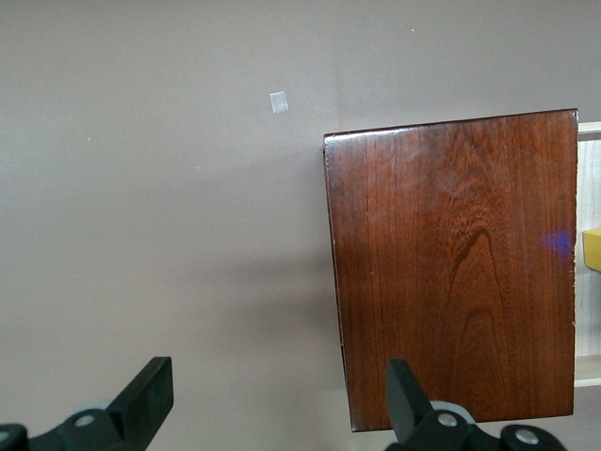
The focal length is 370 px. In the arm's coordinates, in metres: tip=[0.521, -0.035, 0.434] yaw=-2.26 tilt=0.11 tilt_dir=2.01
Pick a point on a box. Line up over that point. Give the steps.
Box: pixel (451, 272)
Spot straight below the gripper: (309, 218)
Offset right in the image ≈ 0.159 m
Offset up in the image ≈ -0.030 m
Image right, in the arm's axes = (cos(yaw), sin(yaw)) = (cos(-2.26), sin(-2.26)) = (-0.636, -0.772)
Image up, in the arm's axes = (-sin(yaw), cos(yaw)) = (0.772, -0.636)
Move = offset right × image right + offset up × image up = 0.159 × (-0.636, -0.772) + (-0.030) × (0.772, -0.636) = (-0.124, -0.104) m
Goal = tip + move = (0.521, -0.035) + (-0.124, -0.104) = (0.397, -0.139) m
Distance to move = √((-0.124)² + (-0.104)²) = 0.162 m
Lined up to begin with (within 0.02 m)? 0.162 ≥ 0.02, so no
